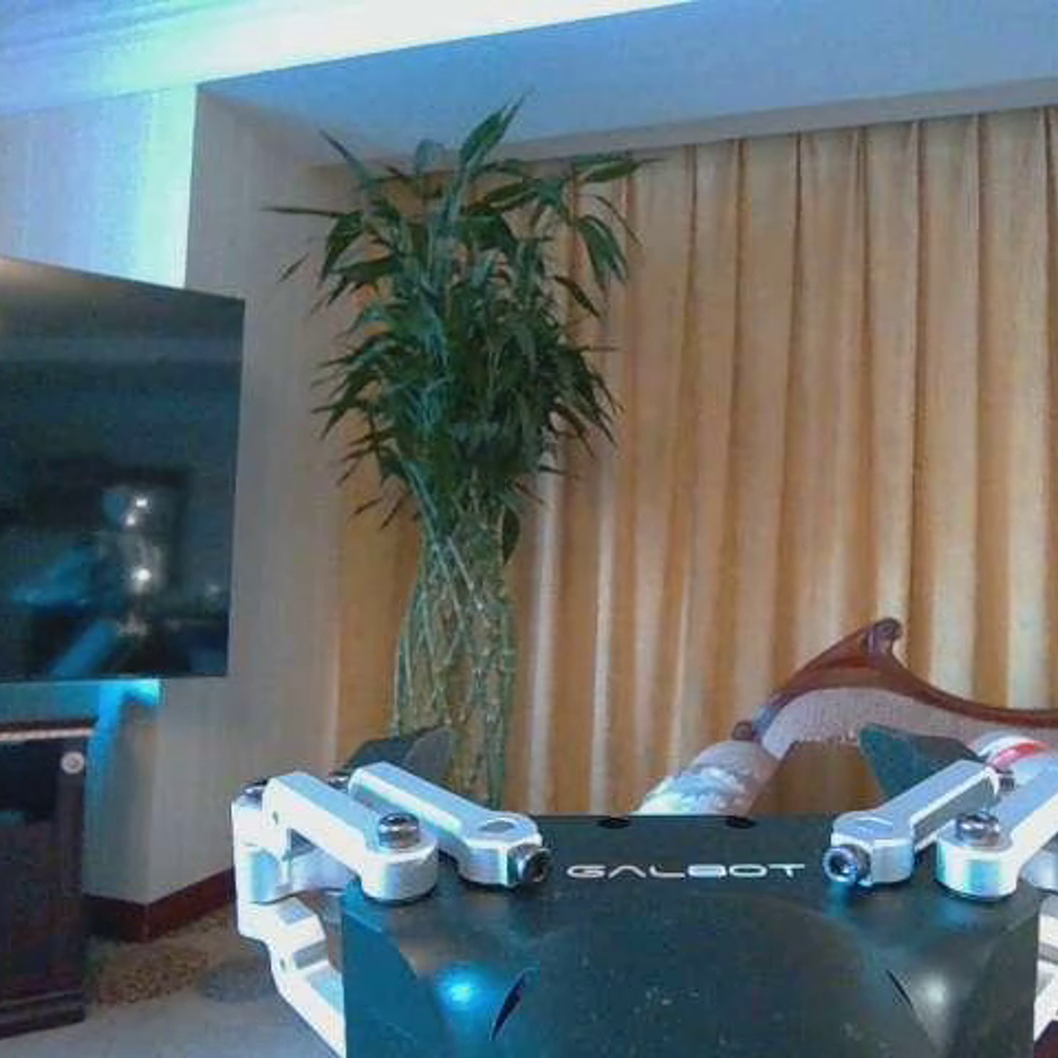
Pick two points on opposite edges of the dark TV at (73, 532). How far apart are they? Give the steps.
True size: about 92.6 cm
Edges: (73, 272), (73, 677)
Size in the image = 677 - 272 = 405 px
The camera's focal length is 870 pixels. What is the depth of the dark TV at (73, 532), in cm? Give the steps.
Distance = focal length * true size / size in the image = 870 * 92.6 / 405 = 198.9 cm
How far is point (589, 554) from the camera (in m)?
2.74
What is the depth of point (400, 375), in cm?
203.2
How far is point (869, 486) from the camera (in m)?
2.51
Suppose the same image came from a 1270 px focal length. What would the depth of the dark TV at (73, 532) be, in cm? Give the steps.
Distance = focal length * true size / size in the image = 1270 * 92.6 / 405 = 290.4 cm
